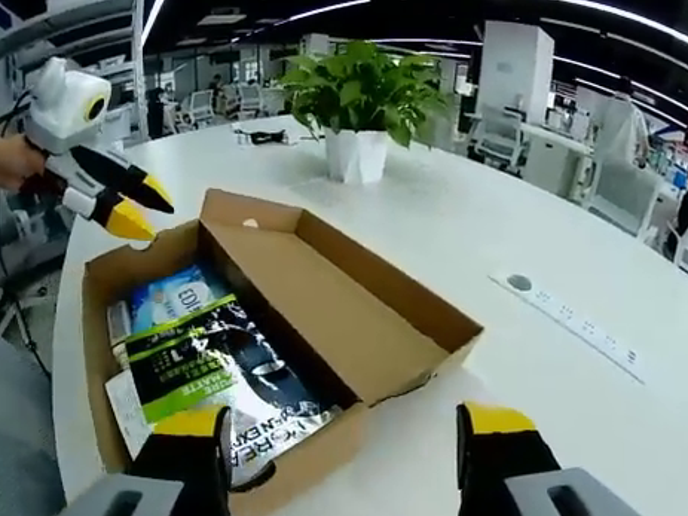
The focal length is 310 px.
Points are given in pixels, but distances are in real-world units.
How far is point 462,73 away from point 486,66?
2.280 ft

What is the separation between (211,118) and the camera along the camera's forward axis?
15.857 feet

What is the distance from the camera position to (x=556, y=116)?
411.6 centimetres

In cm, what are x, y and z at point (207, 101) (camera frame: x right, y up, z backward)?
(-241.6, 280.5, -472.1)

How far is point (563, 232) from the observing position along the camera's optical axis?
1.890 ft

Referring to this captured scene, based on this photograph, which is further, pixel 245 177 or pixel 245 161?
pixel 245 161

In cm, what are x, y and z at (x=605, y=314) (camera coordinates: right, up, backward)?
(40.2, -8.1, -35.2)

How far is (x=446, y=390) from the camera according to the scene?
267 mm

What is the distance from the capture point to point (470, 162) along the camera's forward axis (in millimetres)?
980

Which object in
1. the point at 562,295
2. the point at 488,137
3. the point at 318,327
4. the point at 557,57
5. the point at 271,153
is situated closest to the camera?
the point at 318,327

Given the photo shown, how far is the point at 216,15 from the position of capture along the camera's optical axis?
14.590 feet

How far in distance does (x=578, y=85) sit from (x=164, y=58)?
8508 mm

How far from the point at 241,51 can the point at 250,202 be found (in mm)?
7161

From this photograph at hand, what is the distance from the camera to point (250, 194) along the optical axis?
650 mm

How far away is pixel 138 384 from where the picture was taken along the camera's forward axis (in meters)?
0.182

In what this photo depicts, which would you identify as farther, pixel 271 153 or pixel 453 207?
pixel 271 153

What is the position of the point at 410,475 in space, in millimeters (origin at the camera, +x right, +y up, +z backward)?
(52, -168, -197)

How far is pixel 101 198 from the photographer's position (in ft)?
0.683

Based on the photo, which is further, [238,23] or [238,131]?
[238,23]

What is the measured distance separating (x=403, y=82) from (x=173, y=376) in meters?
0.651

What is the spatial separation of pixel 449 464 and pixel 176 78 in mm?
7343

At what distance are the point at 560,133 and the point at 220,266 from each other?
5503mm

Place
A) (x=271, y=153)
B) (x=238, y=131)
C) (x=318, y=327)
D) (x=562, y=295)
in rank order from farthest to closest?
(x=238, y=131) → (x=271, y=153) → (x=562, y=295) → (x=318, y=327)
